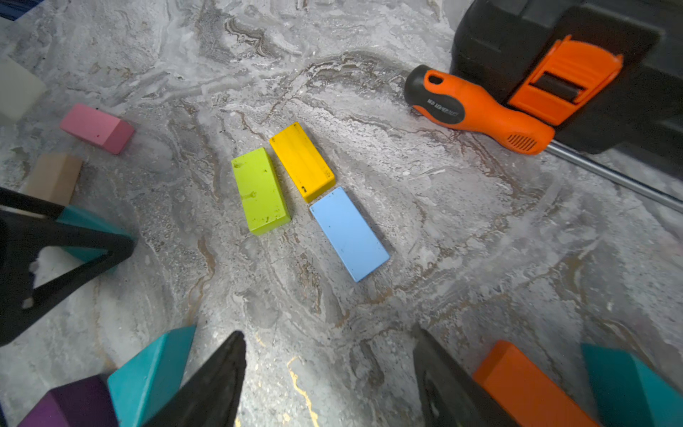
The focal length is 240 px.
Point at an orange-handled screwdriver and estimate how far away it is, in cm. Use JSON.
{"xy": [476, 110], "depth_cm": 17.5}
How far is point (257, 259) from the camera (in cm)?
18.1
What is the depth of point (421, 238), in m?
0.176
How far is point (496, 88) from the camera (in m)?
0.176
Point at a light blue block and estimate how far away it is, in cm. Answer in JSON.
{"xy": [349, 232], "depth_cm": 16.7}
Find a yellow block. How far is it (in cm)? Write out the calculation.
Location: (301, 163)
Edges: (282, 130), (323, 193)
Span in pixels = √((323 - 282)² + (193 - 130)²) = 75 px
Physical span ≈ 6.1 cm
Depth = focal length × physical span / span in pixels = 240 × 6.1 / 75 = 19.5 cm
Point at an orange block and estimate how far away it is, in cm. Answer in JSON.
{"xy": [525, 388], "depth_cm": 13.2}
